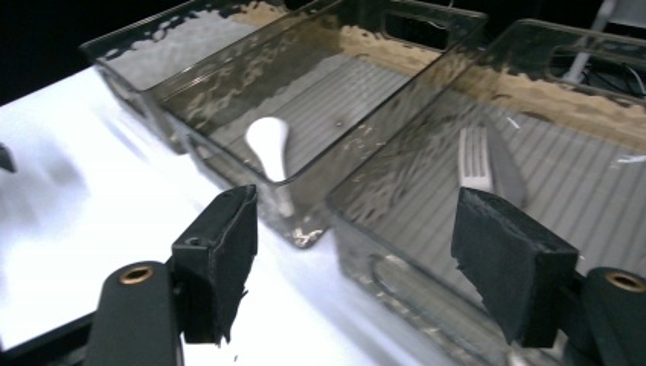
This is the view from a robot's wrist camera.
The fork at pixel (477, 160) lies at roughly 11 inches from the camera.
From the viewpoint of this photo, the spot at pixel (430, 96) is 11 inches away.
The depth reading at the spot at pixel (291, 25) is 14 inches.
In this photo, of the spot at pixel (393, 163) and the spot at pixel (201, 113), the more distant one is the spot at pixel (201, 113).
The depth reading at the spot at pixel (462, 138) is 12 inches.
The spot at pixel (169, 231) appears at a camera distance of 11 inches.
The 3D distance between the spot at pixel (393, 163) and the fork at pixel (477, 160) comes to 4 inches.
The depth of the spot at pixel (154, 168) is 13 inches.
